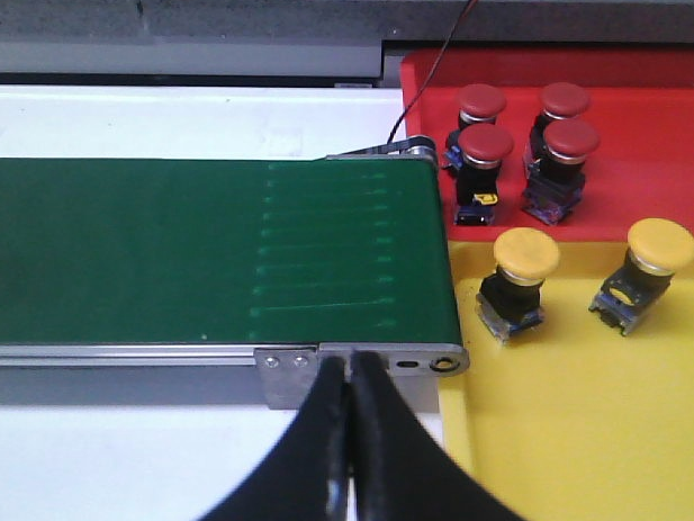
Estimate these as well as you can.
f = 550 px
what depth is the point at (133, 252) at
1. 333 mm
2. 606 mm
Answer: 1
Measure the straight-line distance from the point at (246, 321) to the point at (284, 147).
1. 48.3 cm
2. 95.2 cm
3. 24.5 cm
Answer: 3
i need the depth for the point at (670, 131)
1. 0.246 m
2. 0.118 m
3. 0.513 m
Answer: 3
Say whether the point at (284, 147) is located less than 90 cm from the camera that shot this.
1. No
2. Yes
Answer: 2
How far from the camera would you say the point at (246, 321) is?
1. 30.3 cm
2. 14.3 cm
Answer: 1
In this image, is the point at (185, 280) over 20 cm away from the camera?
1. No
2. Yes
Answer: 2
